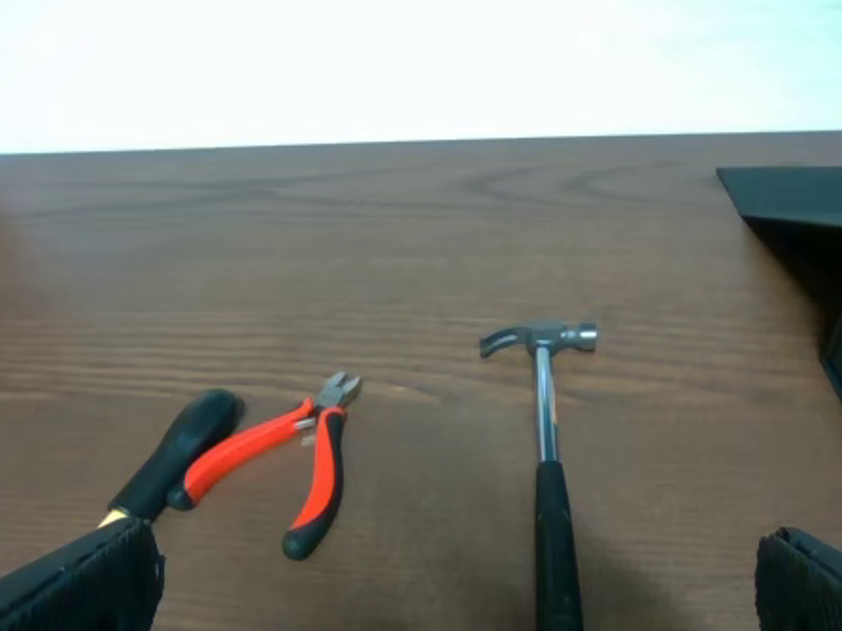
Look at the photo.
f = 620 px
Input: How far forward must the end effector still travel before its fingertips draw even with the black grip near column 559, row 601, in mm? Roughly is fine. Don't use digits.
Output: Ninety-three millimetres.
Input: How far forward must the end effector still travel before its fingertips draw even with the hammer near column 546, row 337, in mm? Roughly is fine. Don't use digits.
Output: Two hundred forty-three millimetres.
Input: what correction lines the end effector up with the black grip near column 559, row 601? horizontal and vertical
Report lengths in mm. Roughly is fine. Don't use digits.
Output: Right thirty-eight millimetres, down one hundred eighteen millimetres.
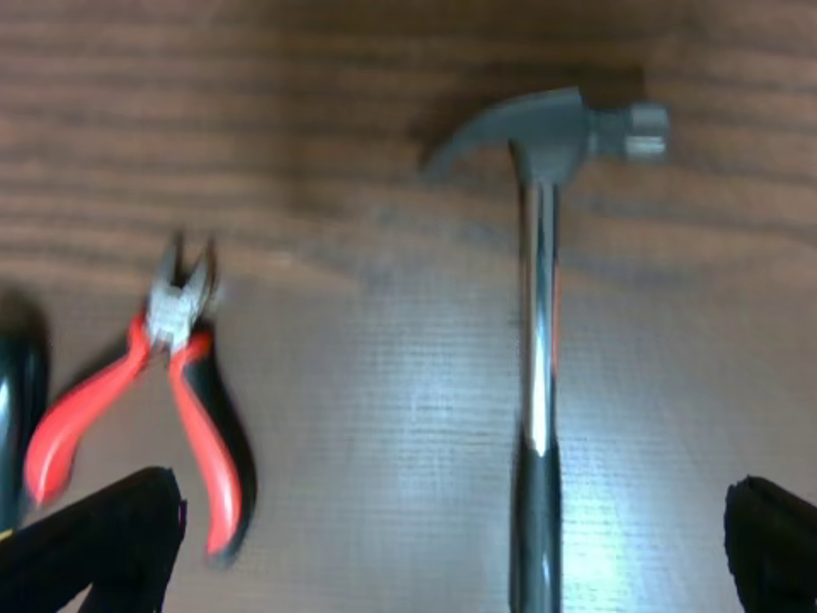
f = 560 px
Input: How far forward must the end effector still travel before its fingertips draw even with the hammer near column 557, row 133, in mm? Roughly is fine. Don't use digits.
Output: Seventy-nine millimetres.
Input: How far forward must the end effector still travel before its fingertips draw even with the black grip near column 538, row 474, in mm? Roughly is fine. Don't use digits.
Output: Sixty-three millimetres.
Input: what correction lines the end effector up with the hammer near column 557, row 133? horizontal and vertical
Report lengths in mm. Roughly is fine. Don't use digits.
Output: Right twenty-seven millimetres, up forty-nine millimetres.
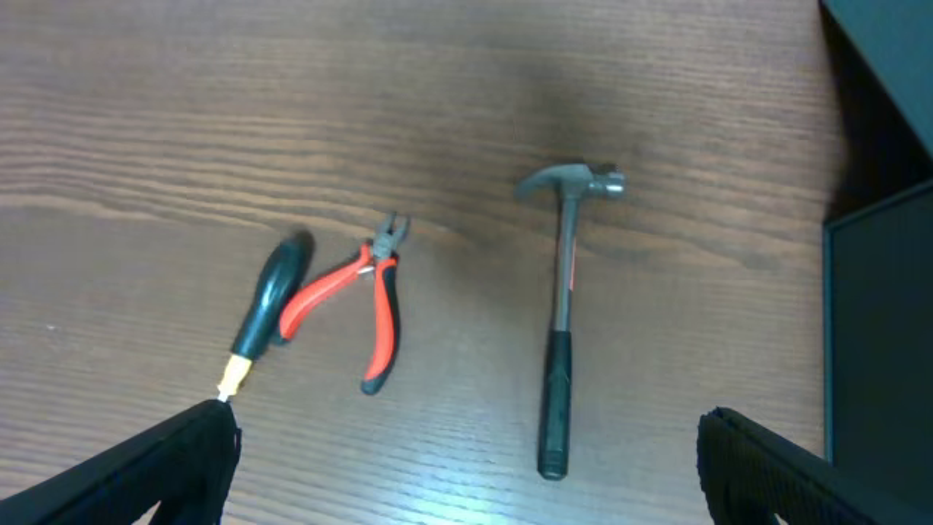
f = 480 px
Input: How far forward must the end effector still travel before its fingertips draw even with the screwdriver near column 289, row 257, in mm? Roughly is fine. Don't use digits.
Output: One hundred eighty-nine millimetres.
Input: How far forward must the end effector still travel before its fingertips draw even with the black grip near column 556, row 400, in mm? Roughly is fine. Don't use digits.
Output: One hundred thirty-five millimetres.
